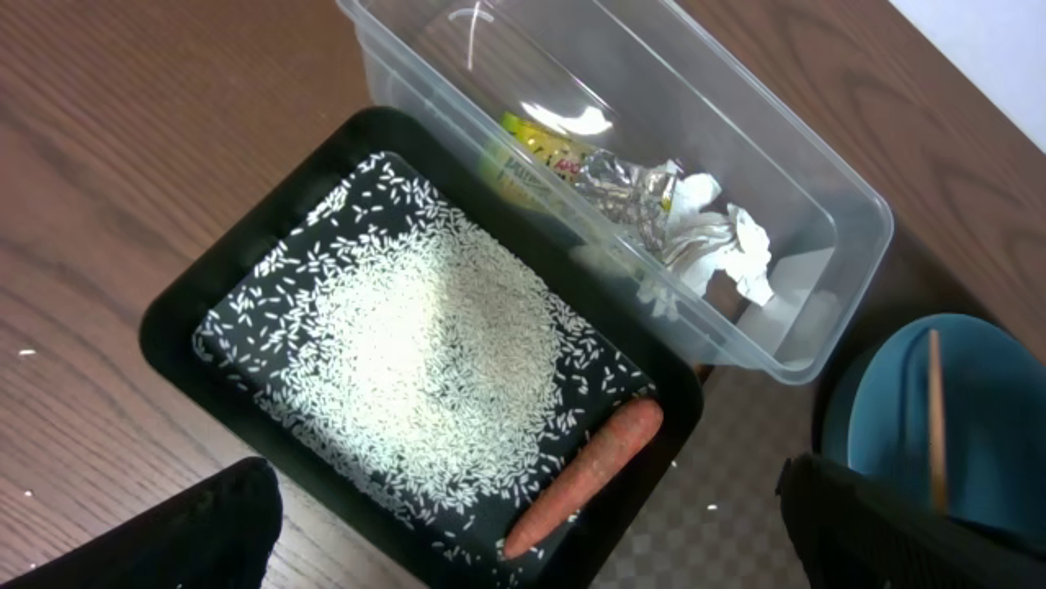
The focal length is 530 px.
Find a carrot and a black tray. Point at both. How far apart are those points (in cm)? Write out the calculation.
Carrot: at (623, 436), depth ≈ 32.1 cm
Black tray: at (379, 130), depth ≈ 32.0 cm
Gap in the image plane ≈ 23.6 cm
Depth gap = 32.1 − 32.0 = 0.1 cm
Distance = √(gap in the image plane² + depth gap²) = √(23.6² + 0.1²) = 23.6 cm
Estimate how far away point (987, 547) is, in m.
0.061
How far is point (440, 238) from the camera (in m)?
0.337
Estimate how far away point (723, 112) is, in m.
0.325
